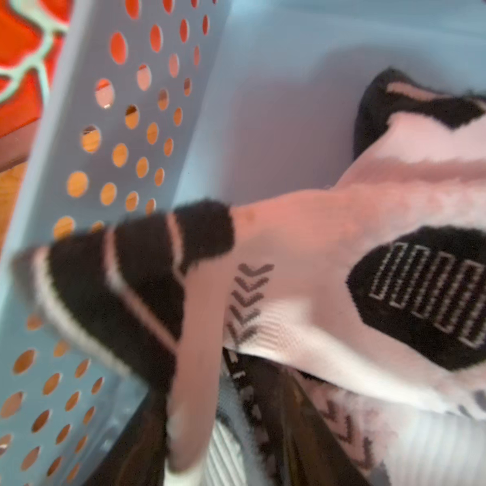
> The gripper tips — how far from the blue basket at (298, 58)?
A. 31cm
B. 4cm
C. 7cm
D. 15cm
D. 15cm
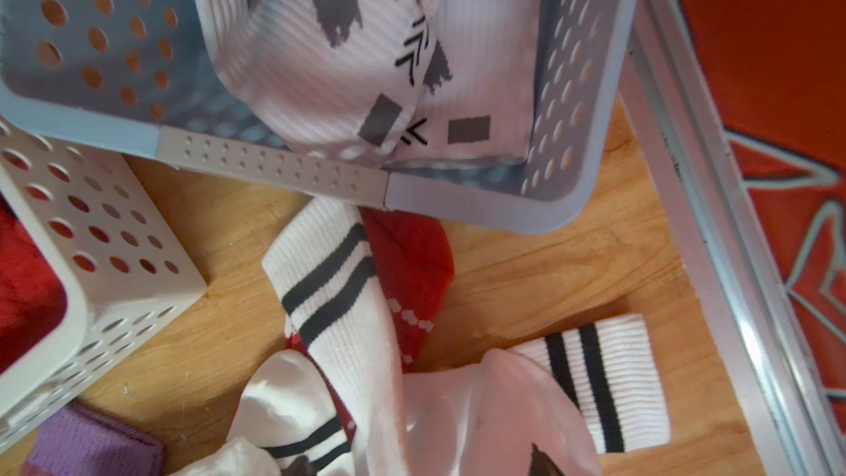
> The gripper tips — how far from the blue basket at (70, 91)?
A. 31cm
B. 19cm
B. 19cm
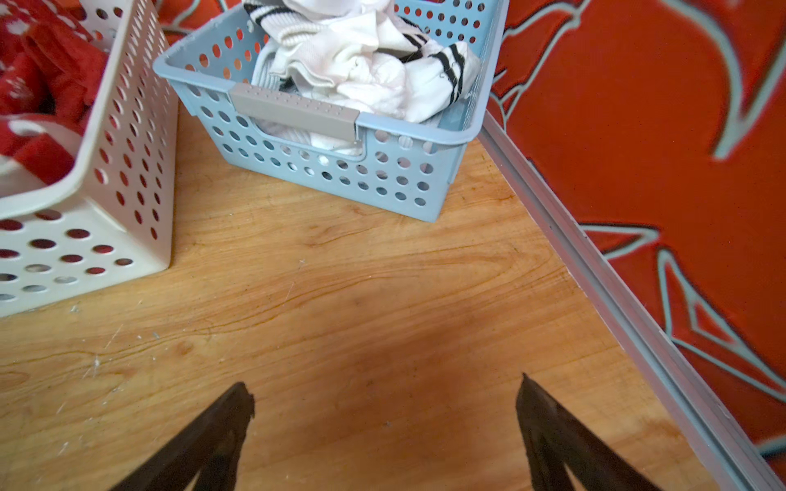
> The gripper tips — how far from the blue basket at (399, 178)?
A. 13cm
B. 9cm
C. 19cm
A. 13cm
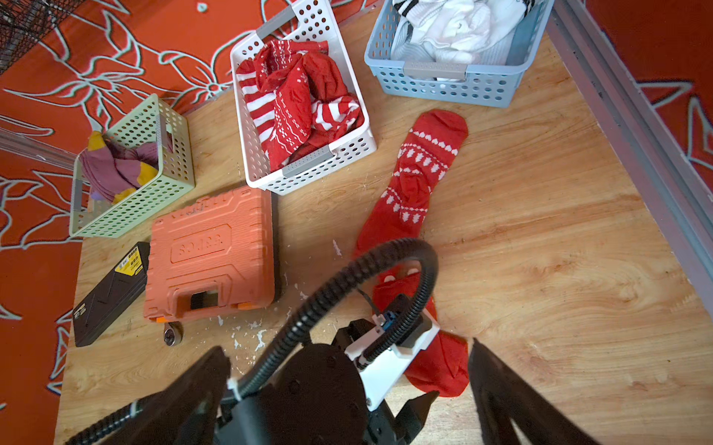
> The gripper tips — how far from the red sock at (436, 371)?
A. 13cm
B. 55cm
C. 27cm
D. 113cm
C. 27cm
